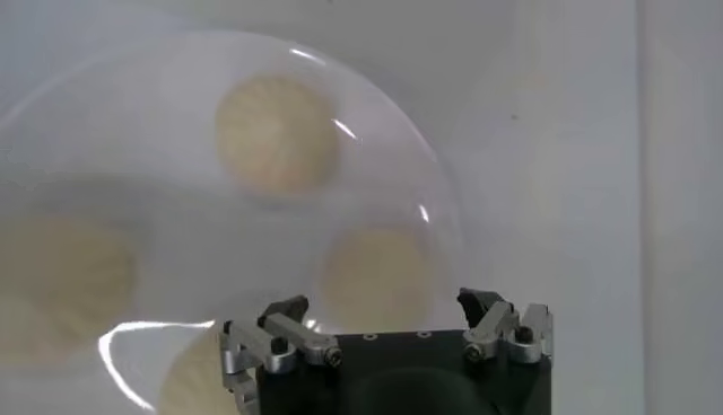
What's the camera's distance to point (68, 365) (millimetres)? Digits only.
220
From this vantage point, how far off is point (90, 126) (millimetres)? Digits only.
228
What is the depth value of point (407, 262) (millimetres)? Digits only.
292
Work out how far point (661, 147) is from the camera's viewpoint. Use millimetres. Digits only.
389
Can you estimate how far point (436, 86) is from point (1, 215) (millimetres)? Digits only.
313
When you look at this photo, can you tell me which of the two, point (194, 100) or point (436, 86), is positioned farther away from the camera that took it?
point (436, 86)
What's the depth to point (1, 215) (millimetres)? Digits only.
211
